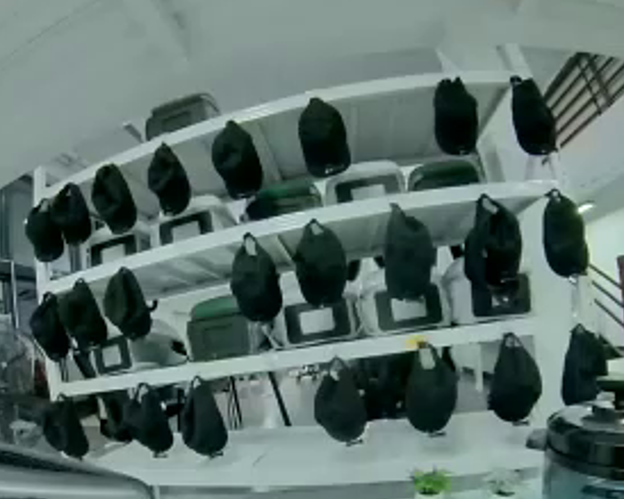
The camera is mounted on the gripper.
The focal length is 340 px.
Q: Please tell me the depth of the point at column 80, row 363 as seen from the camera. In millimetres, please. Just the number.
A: 1191
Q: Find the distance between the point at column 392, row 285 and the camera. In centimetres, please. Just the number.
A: 103.3
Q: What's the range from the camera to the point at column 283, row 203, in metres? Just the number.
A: 1.363
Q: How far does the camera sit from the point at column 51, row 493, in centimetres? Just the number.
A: 8.1
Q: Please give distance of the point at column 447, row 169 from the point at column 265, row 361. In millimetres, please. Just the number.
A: 1023
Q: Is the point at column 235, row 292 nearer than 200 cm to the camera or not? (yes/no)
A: yes
